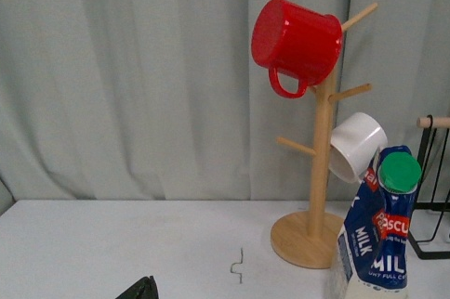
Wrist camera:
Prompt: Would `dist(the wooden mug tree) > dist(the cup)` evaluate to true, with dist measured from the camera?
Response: yes

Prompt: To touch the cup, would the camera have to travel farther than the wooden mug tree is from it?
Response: no

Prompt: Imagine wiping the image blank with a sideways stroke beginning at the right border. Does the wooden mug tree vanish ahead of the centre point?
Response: yes

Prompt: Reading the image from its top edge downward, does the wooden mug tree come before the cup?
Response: no

